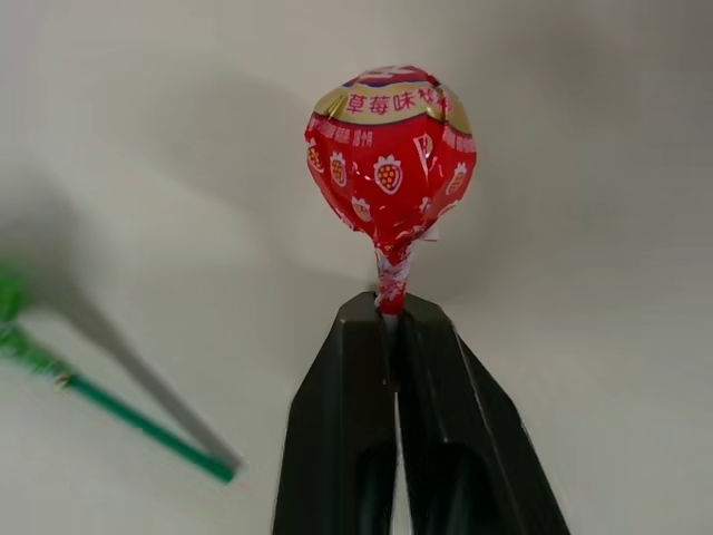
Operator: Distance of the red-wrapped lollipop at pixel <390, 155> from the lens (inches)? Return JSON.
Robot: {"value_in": 3}
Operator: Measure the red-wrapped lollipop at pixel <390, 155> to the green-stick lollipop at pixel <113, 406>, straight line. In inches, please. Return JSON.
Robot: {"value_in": 4}
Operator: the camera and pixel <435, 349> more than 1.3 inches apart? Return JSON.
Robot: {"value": true}
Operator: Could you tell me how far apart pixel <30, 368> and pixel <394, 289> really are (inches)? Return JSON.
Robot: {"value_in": 4}
